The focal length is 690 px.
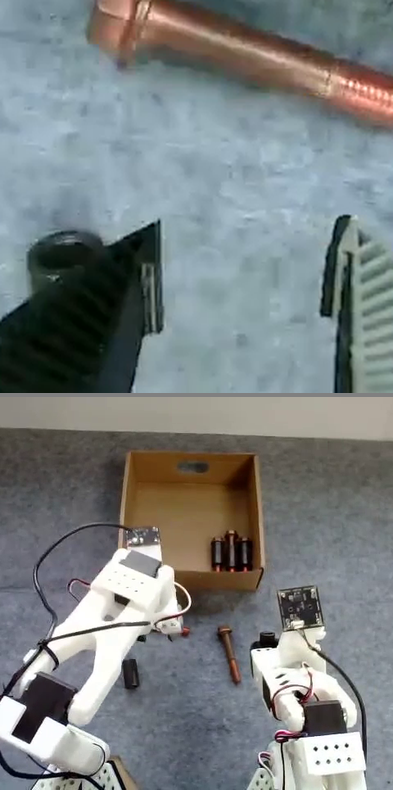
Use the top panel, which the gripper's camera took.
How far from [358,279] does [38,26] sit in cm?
6.9

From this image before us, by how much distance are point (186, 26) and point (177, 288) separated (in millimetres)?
61

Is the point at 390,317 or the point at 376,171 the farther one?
the point at 376,171

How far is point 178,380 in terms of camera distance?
17.1cm

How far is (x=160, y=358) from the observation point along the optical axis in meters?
0.168

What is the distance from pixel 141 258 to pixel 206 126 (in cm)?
3.0

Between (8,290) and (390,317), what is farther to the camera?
(8,290)

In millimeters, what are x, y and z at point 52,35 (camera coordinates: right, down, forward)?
(-26, -29, 122)

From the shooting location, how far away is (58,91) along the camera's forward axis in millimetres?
128

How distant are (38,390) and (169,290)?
0.221ft

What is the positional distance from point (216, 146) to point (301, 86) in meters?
0.021

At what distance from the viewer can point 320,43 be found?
4.86 inches

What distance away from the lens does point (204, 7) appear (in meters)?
0.122

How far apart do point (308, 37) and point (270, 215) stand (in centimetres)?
3.9

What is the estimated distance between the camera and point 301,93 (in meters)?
0.127

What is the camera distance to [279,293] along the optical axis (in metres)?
0.156

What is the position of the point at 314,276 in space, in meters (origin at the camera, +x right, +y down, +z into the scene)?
(0.026, 0.017, 0.154)

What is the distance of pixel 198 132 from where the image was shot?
0.437ft

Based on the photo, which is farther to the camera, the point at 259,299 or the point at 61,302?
the point at 259,299

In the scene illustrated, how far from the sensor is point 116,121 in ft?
0.431

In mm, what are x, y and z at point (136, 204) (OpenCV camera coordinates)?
(-12, 2, 142)
